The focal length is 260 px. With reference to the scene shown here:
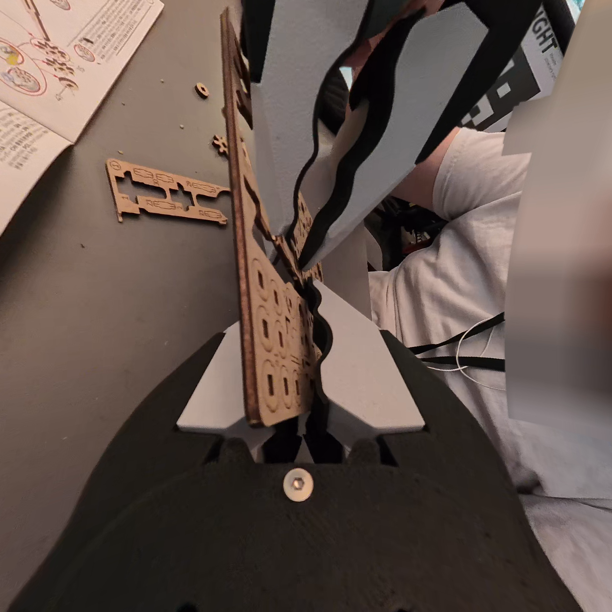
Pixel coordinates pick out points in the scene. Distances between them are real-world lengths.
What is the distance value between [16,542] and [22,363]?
6.0cm

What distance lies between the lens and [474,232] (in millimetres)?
322

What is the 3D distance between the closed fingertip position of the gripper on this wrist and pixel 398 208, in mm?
2146

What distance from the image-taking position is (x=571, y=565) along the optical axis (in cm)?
20.3

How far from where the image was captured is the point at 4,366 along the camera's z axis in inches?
3.71

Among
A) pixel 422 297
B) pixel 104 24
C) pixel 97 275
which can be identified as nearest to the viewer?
pixel 97 275

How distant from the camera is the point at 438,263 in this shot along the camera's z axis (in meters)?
0.353

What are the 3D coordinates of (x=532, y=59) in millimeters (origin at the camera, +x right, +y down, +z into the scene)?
(454, -494, 514)

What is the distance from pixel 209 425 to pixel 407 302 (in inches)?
14.02

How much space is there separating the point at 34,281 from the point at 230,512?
123 mm

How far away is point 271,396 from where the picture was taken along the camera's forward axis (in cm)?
5.7

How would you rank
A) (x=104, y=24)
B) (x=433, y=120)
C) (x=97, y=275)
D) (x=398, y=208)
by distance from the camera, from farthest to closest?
1. (x=398, y=208)
2. (x=104, y=24)
3. (x=97, y=275)
4. (x=433, y=120)

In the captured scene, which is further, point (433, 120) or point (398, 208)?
point (398, 208)

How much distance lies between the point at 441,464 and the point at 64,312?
0.482 ft

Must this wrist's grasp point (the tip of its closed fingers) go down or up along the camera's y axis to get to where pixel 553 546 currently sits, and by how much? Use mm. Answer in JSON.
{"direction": "down", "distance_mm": 216}

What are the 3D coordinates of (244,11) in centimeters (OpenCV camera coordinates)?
(-1.7, -8.0, 7.0)

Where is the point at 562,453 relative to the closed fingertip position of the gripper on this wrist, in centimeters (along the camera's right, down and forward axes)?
(22.7, 14.5, 7.4)

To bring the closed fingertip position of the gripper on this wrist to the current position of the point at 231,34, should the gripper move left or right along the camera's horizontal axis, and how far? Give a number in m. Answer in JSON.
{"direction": "left", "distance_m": 0.024}

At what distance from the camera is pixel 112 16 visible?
15.8 centimetres

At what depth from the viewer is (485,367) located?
0.905ft

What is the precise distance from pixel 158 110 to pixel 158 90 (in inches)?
0.67

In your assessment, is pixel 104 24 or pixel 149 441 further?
pixel 104 24

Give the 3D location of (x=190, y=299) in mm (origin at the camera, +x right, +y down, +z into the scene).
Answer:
(-68, -4, 152)

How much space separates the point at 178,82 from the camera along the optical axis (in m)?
0.184

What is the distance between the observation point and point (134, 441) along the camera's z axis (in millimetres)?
62

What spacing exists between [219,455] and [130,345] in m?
0.092

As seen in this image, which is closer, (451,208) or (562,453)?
(562,453)
